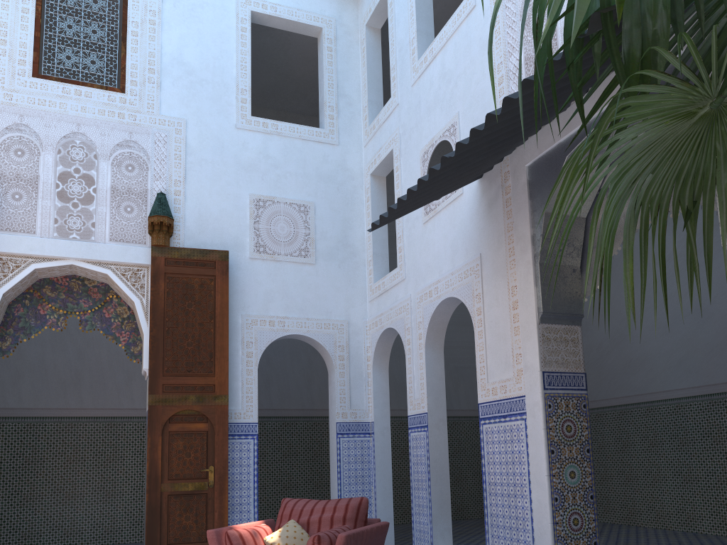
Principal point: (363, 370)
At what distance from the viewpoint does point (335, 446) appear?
16.7 feet

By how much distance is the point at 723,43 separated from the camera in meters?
1.94

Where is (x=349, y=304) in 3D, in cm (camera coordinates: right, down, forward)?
(-12, -57, 531)

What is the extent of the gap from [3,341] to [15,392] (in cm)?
202

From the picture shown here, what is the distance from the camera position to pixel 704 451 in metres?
5.97

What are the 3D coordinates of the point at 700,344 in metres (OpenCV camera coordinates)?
(3.27, -0.25, 6.04)

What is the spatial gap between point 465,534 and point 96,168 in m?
4.77

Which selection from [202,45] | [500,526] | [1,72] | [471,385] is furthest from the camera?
[471,385]

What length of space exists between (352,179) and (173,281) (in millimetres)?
1852

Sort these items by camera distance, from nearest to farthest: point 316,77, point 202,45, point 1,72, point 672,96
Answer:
point 672,96 → point 1,72 → point 202,45 → point 316,77

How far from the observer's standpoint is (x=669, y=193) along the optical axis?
2001 mm

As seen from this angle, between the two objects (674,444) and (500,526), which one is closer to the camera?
(500,526)

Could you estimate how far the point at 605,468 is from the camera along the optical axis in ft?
23.5

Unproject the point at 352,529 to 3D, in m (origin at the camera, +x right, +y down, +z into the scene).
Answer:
(-0.06, 0.86, 3.37)

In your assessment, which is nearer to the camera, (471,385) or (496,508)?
(496,508)

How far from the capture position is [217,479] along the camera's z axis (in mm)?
4581

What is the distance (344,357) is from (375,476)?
1020 millimetres

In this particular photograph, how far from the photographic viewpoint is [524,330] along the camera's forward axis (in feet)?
10.7

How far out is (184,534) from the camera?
448cm

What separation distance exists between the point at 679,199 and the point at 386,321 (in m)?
3.05

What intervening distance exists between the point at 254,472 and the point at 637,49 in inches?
150

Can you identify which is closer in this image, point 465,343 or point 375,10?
point 375,10

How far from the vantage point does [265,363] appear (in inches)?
288
